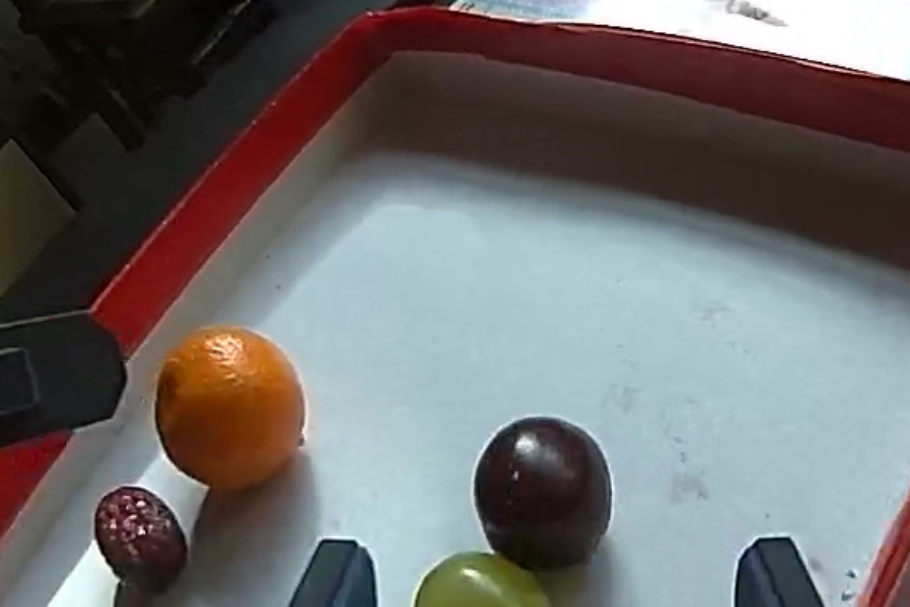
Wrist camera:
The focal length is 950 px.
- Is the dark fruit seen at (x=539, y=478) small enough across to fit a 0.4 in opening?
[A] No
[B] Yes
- A
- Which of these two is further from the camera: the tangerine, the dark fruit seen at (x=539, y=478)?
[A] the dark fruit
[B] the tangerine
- B
